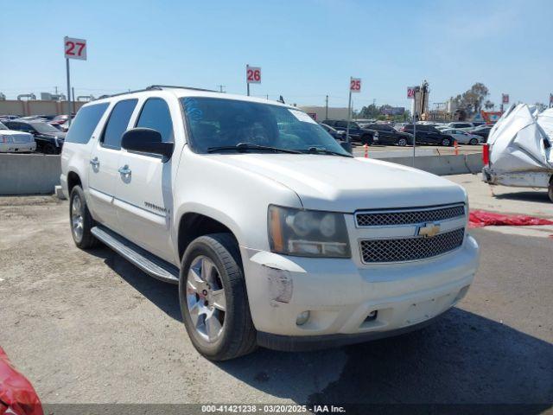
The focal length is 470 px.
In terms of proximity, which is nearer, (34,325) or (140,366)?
(140,366)

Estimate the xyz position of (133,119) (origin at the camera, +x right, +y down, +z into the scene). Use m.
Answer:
(-1.40, -0.86, 4.63)

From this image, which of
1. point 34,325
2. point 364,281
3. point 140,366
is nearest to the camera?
point 364,281

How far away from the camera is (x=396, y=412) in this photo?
2762 mm

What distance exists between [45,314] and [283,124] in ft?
8.81

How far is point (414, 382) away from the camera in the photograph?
3084 millimetres

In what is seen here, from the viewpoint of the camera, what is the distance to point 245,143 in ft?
12.8

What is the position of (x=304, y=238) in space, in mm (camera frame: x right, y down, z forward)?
(160, 174, 2684)

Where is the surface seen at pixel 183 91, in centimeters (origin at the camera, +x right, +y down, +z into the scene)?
(-86, -108, 438)

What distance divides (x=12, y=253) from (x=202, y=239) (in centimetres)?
380

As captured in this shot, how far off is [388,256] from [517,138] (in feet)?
32.9

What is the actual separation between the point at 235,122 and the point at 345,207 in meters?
1.72

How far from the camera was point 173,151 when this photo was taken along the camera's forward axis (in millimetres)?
3748

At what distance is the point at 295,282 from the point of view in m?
2.61

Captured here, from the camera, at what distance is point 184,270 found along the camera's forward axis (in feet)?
11.3

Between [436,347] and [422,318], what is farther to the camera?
[436,347]

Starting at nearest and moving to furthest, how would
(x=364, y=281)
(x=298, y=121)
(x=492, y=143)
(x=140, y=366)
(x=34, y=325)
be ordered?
(x=364, y=281) → (x=140, y=366) → (x=34, y=325) → (x=298, y=121) → (x=492, y=143)

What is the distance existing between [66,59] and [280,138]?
28.0ft

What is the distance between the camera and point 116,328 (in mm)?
3787

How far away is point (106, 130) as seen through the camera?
5.22m

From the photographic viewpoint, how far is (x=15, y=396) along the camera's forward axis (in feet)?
6.62

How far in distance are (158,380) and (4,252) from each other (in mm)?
3861

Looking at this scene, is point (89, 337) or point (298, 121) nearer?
point (89, 337)
